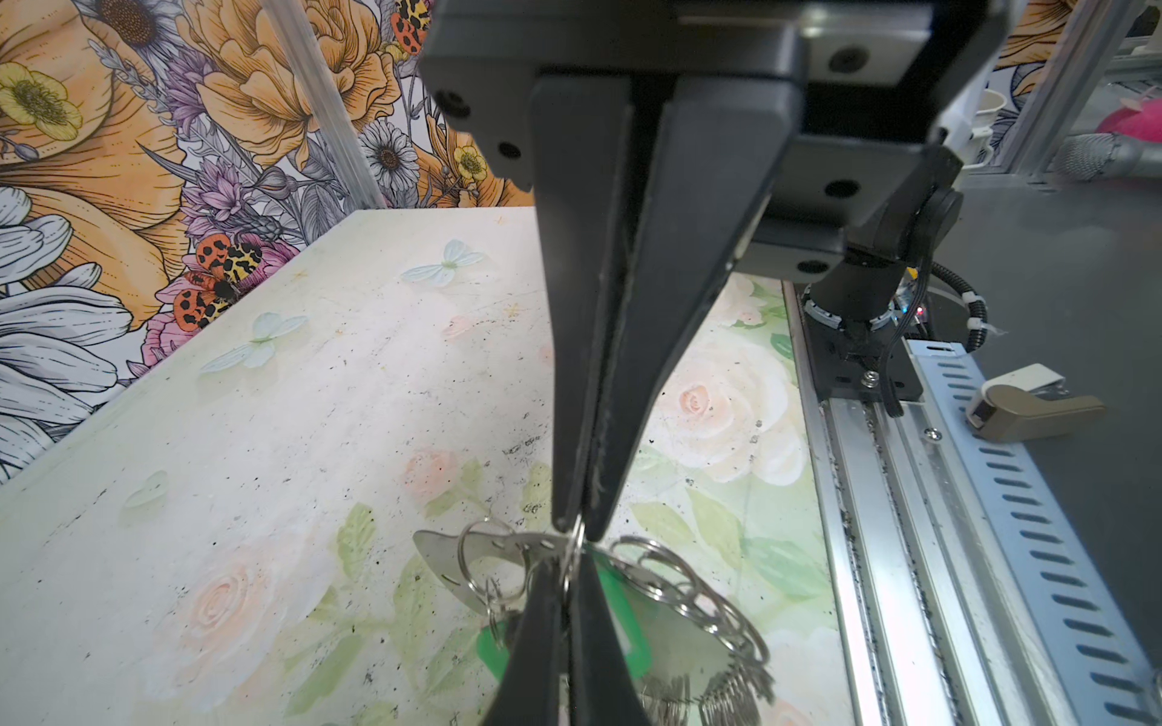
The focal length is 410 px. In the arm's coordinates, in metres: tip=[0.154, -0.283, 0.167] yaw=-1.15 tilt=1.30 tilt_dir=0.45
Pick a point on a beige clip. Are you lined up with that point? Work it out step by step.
Beige clip: pixel (1032, 408)
Spot straight below the gripper: (613, 714)
Gap right in the picture ≈ 0.287 m
Gap up in the picture ≈ 0.134 m
Picture right, in the arm's axes = (cos(yaw), sin(yaw)) = (cos(-1.15), sin(-1.15)) = (0.408, -0.913)
Picture up, in the arm's axes = (-sin(yaw), cos(yaw)) = (0.913, 0.408)
Move = gap right × picture right + gap up × picture up = 0.287 × (0.408, -0.913) + 0.134 × (0.913, 0.408) = (0.239, -0.207) m
Goal = tip + move = (0.154, -0.283) + (0.239, -0.207) = (0.393, -0.490) m
Distance to move = √(0.239² + (-0.207)²) = 0.316 m
Lined up (within 0.02 m)? 0.316 ≥ 0.02, so no
